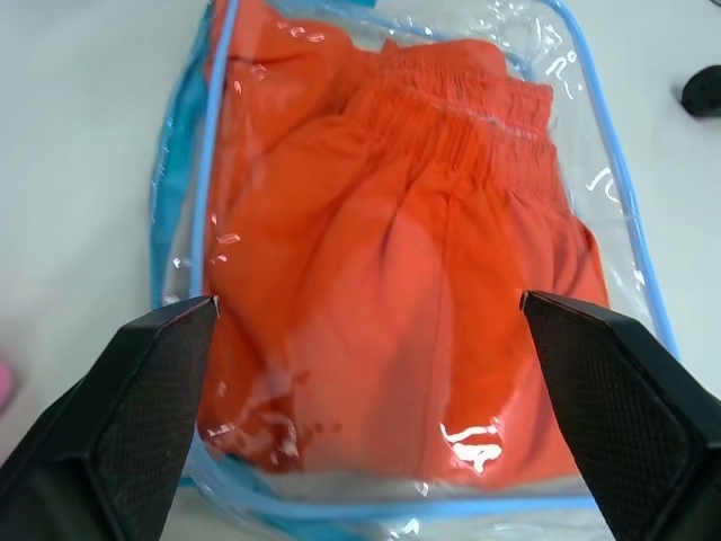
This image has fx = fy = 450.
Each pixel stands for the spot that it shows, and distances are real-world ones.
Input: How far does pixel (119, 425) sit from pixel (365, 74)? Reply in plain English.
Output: Best guess: 6.6 inches.
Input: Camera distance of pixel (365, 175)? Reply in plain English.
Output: Looks like 6.3 inches.
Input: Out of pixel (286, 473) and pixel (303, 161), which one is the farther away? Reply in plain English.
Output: Pixel (303, 161) is the farther one.
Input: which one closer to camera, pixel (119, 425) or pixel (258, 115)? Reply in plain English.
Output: Closer: pixel (119, 425)
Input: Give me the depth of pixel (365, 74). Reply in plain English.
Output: Estimated at 7.3 inches.
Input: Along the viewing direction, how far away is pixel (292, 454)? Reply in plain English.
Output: It's roughly 4.7 inches from the lens.
